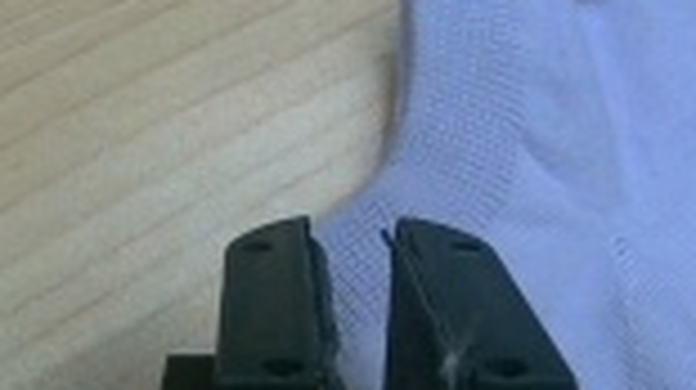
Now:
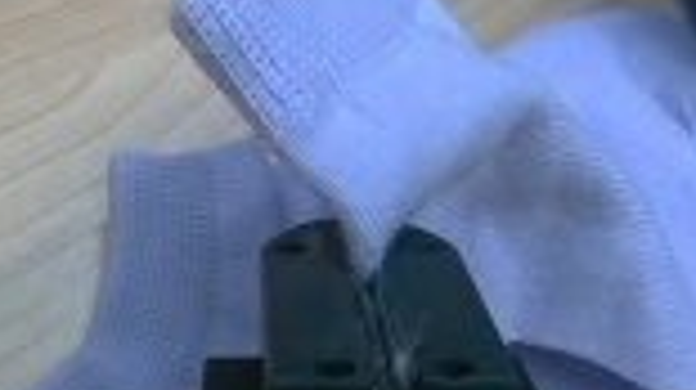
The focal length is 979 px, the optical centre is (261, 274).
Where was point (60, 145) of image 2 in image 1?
out of view
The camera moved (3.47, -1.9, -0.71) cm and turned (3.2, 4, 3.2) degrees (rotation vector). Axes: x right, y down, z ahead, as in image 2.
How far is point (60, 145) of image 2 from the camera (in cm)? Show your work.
Same point in image 1: out of view, so can't triangulate
Depth by eye: about 17.9 cm
